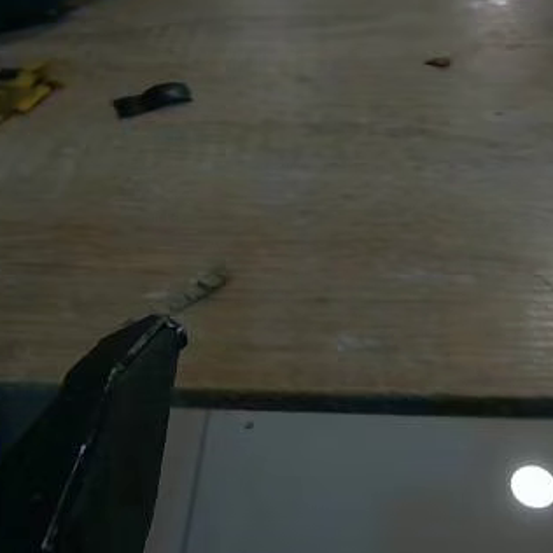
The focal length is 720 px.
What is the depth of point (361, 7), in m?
0.425
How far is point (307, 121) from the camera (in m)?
0.325
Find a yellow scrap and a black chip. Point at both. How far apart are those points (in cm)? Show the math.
Yellow scrap: pixel (7, 91), depth ≈ 34.6 cm
Black chip: pixel (149, 102), depth ≈ 33.8 cm
Difference across the image ≈ 7.2 cm
Depth difference = 34.6 - 33.8 = 0.8 cm
Distance = √(difference across the image² + depth difference²) = √(7.2² + 0.8²) = 7.2 cm
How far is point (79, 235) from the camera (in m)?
0.266
